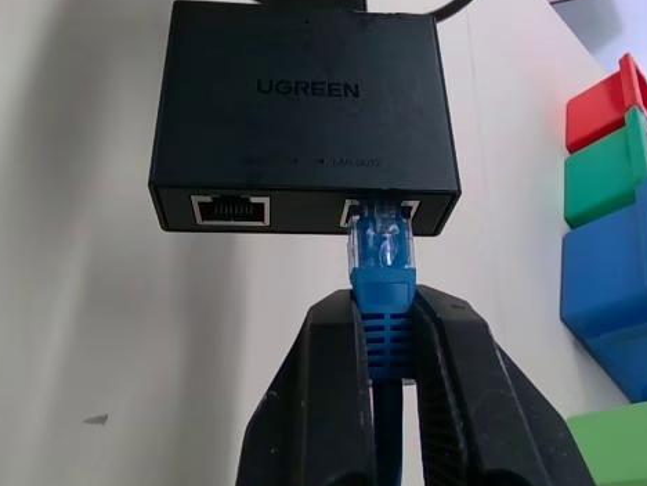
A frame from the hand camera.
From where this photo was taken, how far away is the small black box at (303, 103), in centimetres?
11.4 cm

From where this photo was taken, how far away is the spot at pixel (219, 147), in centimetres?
10.6 cm

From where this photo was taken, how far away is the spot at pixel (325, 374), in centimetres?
6.8 cm

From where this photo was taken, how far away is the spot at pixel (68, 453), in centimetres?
16.1 cm

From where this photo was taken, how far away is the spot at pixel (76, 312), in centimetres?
17.9 cm

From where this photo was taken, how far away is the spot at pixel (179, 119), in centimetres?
11.0 cm

